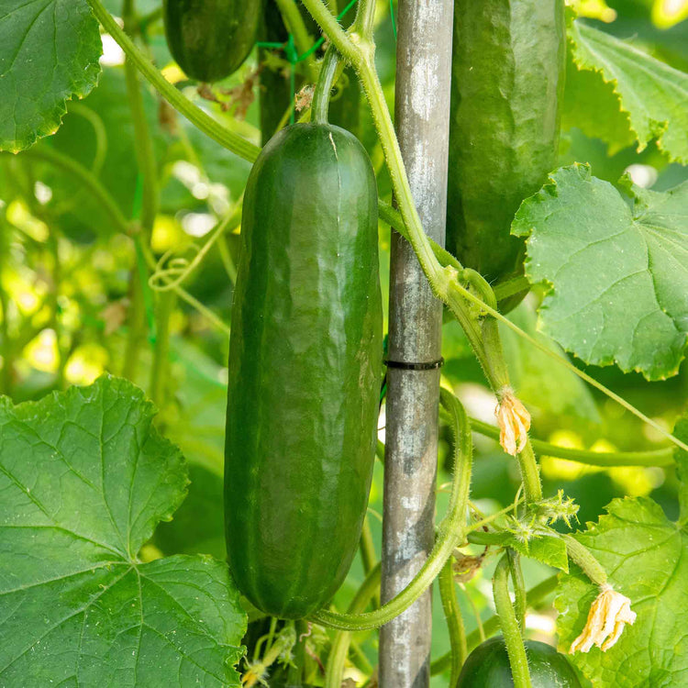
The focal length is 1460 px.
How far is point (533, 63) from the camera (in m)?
0.607
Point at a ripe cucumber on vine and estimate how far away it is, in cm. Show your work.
Position in the image: (303, 367)
Opposite edges: (289, 615), (330, 60)
Apparent size = √((330 − 289)² + (615 − 60)²) = 557 px
Real size ≈ 20.5 cm
Distance = focal length × real size ÷ apparent size = 1460 × 20.5 ÷ 557 = 53.7 cm
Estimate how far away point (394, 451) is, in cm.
57.9
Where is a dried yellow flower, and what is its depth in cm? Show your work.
Position in the image: (604, 621)
Opposite edges: (572, 653), (623, 595)
Apparent size = √((623 − 572)² + (653 − 595)²) = 77 px
Real size ≈ 2.9 cm
Distance = focal length × real size ÷ apparent size = 1460 × 2.9 ÷ 77 = 55.0 cm
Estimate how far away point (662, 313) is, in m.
0.530
